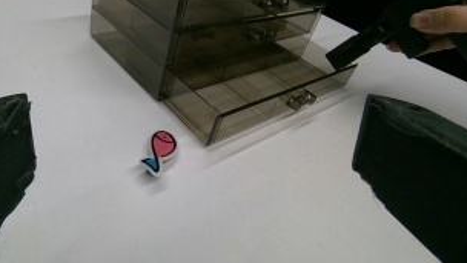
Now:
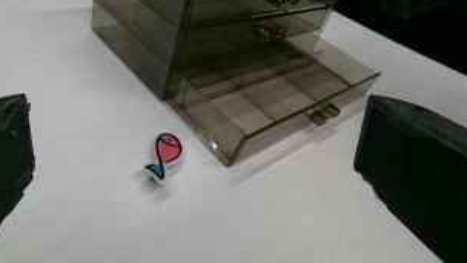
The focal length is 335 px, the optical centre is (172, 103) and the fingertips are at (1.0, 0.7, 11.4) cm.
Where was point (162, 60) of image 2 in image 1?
[157, 62]
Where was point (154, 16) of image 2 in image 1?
[149, 21]
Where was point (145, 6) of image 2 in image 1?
[141, 13]
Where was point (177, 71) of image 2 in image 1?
[171, 72]
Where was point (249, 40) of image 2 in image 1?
[240, 43]
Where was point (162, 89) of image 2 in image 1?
[157, 91]
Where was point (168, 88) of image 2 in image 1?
[163, 89]
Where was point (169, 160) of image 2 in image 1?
[164, 154]
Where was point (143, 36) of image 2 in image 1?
[140, 40]
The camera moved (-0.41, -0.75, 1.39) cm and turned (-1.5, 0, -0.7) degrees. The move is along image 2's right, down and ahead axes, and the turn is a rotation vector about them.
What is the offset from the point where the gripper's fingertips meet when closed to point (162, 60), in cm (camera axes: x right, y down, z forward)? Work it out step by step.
Match in image 1: (157, 62)
Lens distortion: small
Without the rotation = (157, 62) rotated by (1.5, 0, 0.7) degrees = (158, 53)
Parallax in y = 53 - 60 = -7 px, too small to triangulate
Estimated depth ≈ 27.1 cm
Right of the camera = (x - centre x) × depth / focal length = (162 - 172) × 27.1 / 335 = -0.8 cm
Down from the camera = (y - centre y) × depth / focal length = (60 - 103) × 27.1 / 335 = -3.5 cm
Offset = (right, down, depth) - fingertips = (-0.8, -3.5, 27.1) - (1.0, 0.7, 11.4) = (-1.8, -4.2, 15.7) cm
Between the fingers? no
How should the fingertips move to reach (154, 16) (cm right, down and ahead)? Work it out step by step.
Match in image 1: (149, 21)
Lens distortion: small
Without the rotation = (149, 21) rotated by (1.5, 0, 0.7) degrees = (150, 11)
Parallax in y = 11 - 16 = -5 px, too small to triangulate
Estimated depth ≈ 26.7 cm
Right of the camera = (x - centre x) × depth / focal length = (154 - 172) × 26.7 / 335 = -1.4 cm
Down from the camera = (y - centre y) × depth / focal length = (16 - 103) × 26.7 / 335 = -6.9 cm
Offset = (right, down, depth) - fingertips = (-1.4, -6.9, 26.7) - (1.0, 0.7, 11.4) = (-2.4, -7.6, 15.3) cm
Between the fingers? no
